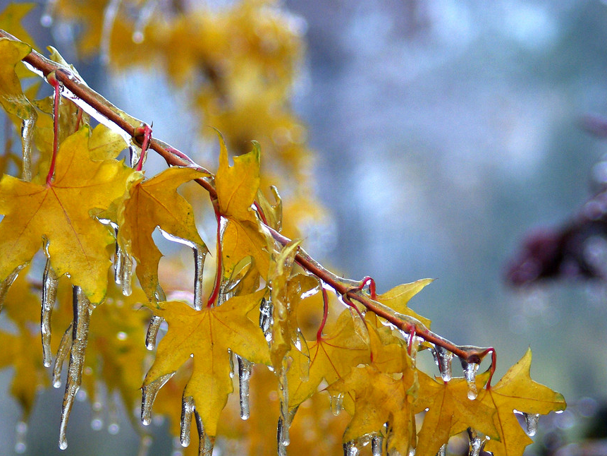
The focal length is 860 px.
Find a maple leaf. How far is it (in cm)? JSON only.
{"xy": [60, 217], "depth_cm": 33.3}
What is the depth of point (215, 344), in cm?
33.8
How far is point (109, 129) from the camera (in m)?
0.338
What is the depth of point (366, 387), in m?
0.345
